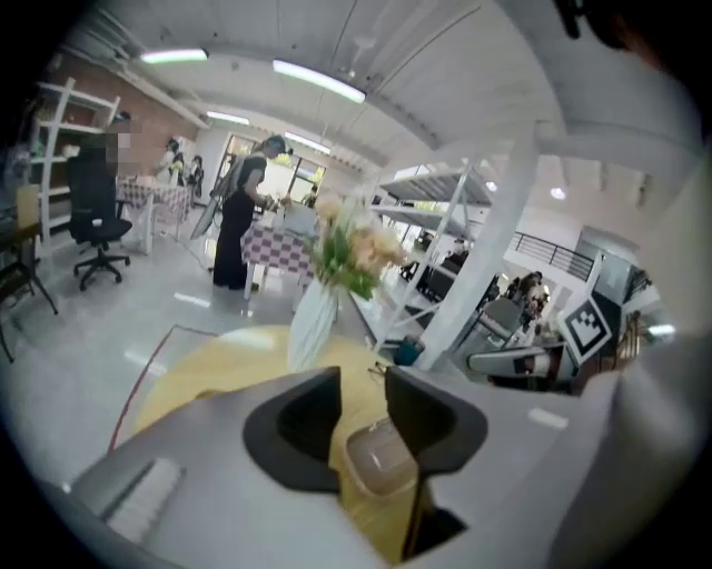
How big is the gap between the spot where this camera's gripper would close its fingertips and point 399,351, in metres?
1.625

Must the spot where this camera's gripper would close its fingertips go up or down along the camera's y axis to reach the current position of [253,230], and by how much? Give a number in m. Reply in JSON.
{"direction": "up", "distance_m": 0.510}

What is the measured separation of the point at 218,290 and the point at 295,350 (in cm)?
172.6

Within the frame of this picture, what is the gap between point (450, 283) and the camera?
5.980 ft

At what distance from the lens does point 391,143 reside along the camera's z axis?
2.768 metres

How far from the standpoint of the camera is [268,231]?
1289 millimetres

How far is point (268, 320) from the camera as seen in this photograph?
4.619ft

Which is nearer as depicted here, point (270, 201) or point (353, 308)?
point (270, 201)

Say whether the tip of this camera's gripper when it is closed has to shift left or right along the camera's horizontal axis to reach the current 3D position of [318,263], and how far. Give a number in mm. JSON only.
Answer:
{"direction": "left", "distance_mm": 68}

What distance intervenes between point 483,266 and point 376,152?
3.710 m

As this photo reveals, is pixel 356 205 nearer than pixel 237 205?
Yes

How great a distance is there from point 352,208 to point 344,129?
4.047 meters

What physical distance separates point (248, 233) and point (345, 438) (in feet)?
5.019

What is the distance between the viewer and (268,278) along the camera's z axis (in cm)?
206.3

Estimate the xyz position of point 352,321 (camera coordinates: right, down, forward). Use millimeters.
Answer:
(-90, 450, 1960)

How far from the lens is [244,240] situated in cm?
122.2

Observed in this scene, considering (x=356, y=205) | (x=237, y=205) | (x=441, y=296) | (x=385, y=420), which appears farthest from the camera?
(x=441, y=296)

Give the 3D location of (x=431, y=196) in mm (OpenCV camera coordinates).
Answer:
(970, -1200, 2026)

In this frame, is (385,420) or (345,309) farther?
(345,309)

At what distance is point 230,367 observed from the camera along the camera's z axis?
0.863 ft

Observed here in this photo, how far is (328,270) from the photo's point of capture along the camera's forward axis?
24.1 cm

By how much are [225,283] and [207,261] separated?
681mm

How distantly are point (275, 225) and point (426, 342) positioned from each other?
180.2cm

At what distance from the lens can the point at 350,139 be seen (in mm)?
3116

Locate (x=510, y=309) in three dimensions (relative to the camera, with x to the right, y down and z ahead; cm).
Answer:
(157.5, 26.8, 139.9)

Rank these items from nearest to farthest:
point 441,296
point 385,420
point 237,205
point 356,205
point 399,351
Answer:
point 356,205, point 385,420, point 237,205, point 399,351, point 441,296

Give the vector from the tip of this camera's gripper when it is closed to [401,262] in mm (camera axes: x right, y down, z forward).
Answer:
(56, -86, 145)
